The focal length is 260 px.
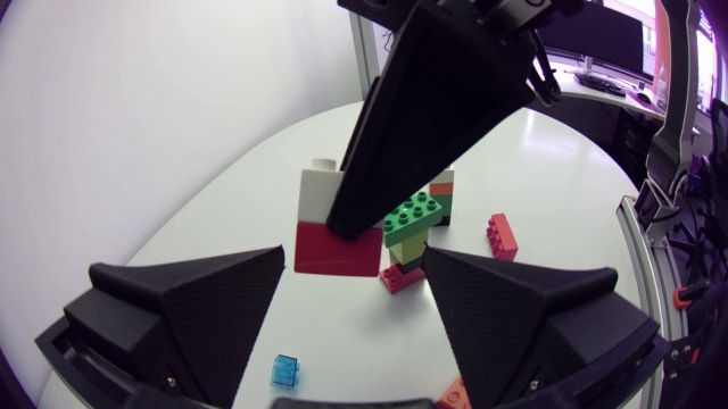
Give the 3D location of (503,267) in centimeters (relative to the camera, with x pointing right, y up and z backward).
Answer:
(4.4, -2.4, -6.3)

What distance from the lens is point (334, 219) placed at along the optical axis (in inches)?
3.40

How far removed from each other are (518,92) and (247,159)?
0.66 meters

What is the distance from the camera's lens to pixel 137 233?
16.27 inches

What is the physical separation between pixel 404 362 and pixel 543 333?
0.22 metres

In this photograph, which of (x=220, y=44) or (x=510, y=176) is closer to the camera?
(x=510, y=176)

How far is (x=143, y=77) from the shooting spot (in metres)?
0.38

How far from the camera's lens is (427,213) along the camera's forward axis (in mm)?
231

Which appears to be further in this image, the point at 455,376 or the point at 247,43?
the point at 247,43

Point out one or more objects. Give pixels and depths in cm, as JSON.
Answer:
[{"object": "held brick", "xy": [324, 250], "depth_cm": 9.0}]

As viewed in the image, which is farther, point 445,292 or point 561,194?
point 561,194

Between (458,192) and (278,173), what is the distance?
14.53 inches

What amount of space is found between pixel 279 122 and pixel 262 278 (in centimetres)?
77.8

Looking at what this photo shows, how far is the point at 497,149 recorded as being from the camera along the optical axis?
18.99 inches

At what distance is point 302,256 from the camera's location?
0.09 meters

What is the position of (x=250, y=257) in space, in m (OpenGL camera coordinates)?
(-0.035, -0.025, -0.083)

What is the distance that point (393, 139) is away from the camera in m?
0.08

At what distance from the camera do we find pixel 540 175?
390mm
